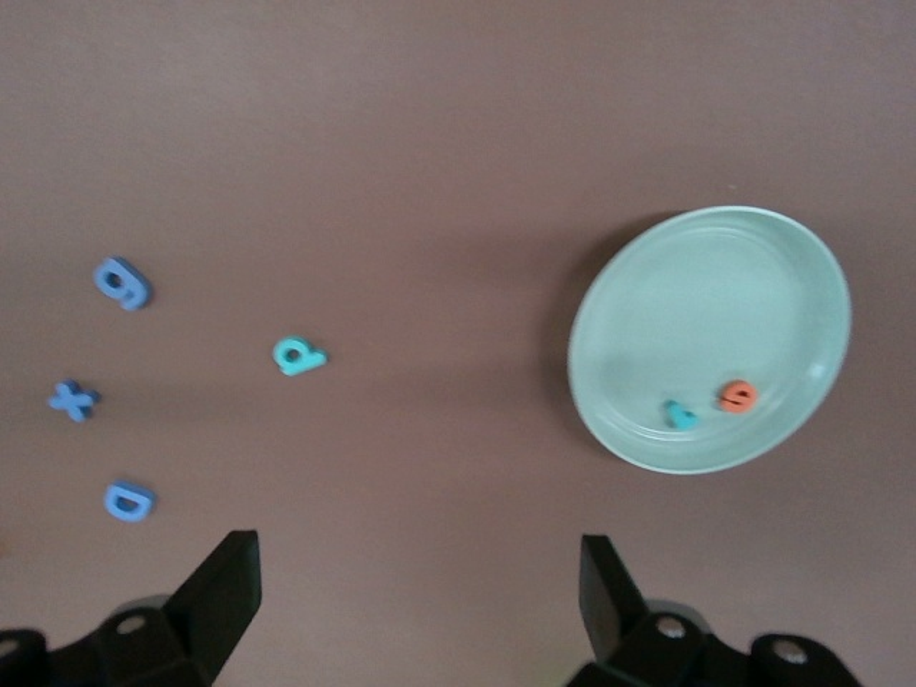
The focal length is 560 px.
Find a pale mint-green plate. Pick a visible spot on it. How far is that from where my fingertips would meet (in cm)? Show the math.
Where the fingertips would meet: at (425, 547), depth: about 16.4 cm
Pale mint-green plate: at (726, 294), depth: about 39.2 cm
Ahead = object depth - fingertip depth = 39.2 - 16.4 = 22.8 cm
Right of the fingertips: about 19.9 cm
Down from the fingertips: about -9.6 cm
Distance = sqrt(ahead^2 + right^2 + down^2) = sqrt(22.8^2 + 19.9^2 + (-9.6)^2) = 31.7 cm
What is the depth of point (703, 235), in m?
0.374
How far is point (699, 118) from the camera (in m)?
0.352
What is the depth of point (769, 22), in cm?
33.5
